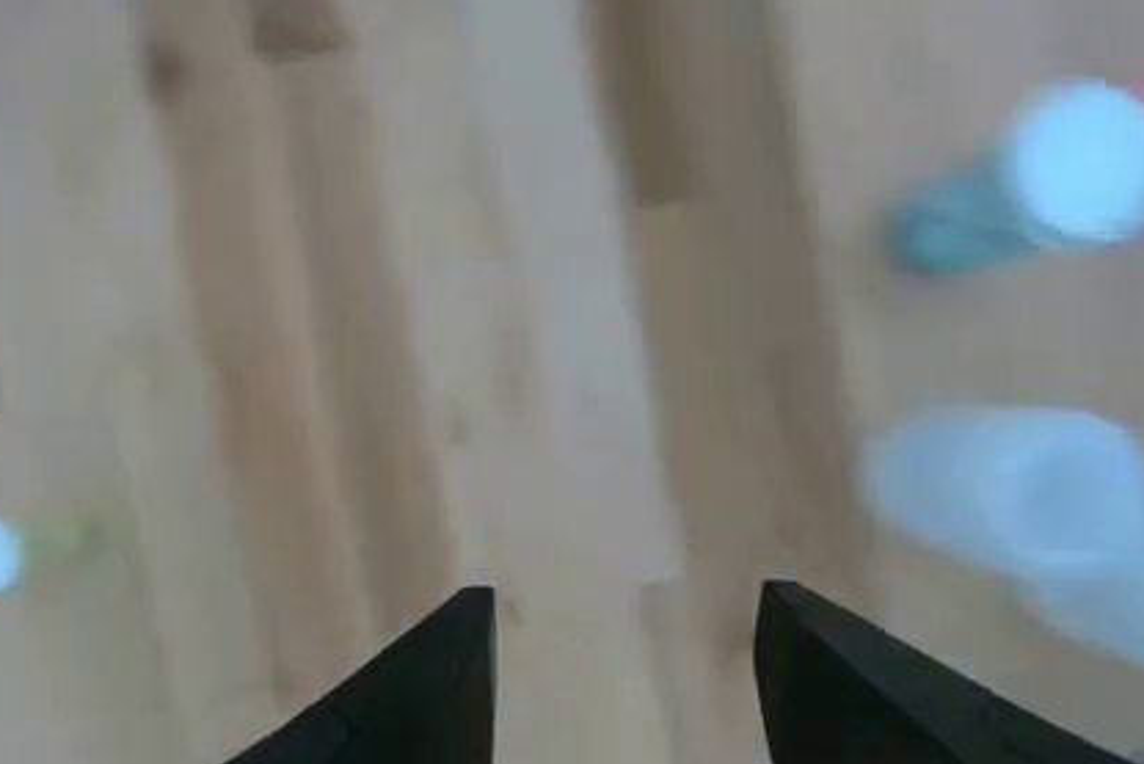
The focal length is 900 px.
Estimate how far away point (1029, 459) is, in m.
0.157
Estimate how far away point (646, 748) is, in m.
0.375
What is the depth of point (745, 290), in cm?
36.2
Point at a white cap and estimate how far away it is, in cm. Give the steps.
Location: (1093, 144)
Opposite edges: (1090, 81), (1090, 244)
Span in the image = 244 - 81 = 163 px
True span ≈ 2.7 cm
Distance = focal length · true span / span in the image = 900 · 2.7 / 163 = 14.9 cm
